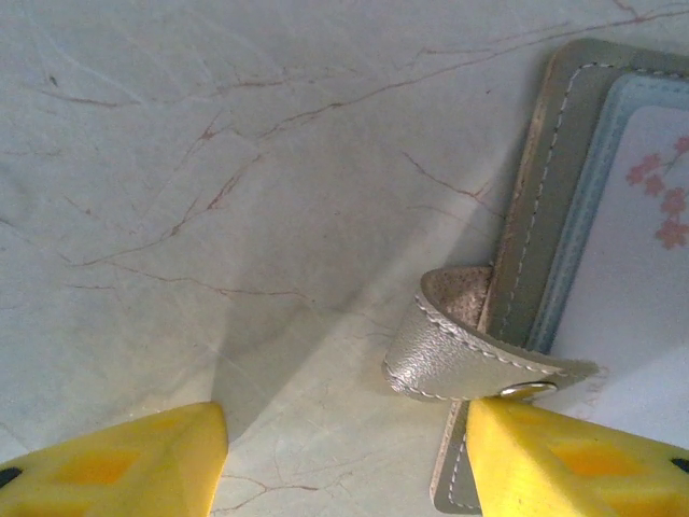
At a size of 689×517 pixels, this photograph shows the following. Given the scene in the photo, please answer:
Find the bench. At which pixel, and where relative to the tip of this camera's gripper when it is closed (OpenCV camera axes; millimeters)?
(215, 162), offset (-22, -52, -20)

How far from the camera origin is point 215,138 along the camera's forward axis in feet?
0.236

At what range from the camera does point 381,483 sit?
100mm

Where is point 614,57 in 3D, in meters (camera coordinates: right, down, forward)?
(0.047, -0.035, 0.072)

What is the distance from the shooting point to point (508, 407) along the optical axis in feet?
0.266

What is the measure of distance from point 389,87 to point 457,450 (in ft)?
0.252

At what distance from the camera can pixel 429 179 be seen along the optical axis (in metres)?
0.077

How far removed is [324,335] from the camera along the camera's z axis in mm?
86

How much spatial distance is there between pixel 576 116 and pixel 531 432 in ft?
0.181

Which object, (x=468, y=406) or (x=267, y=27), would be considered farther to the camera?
(x=468, y=406)

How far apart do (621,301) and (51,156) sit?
106mm

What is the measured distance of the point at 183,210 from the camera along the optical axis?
0.247 feet

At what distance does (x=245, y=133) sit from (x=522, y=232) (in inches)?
2.08

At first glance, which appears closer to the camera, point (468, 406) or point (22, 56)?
point (22, 56)

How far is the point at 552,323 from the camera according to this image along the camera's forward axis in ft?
0.265

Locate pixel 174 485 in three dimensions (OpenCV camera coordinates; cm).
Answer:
(-2.7, 3.7, 6.9)

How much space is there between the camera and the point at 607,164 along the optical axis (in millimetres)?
73
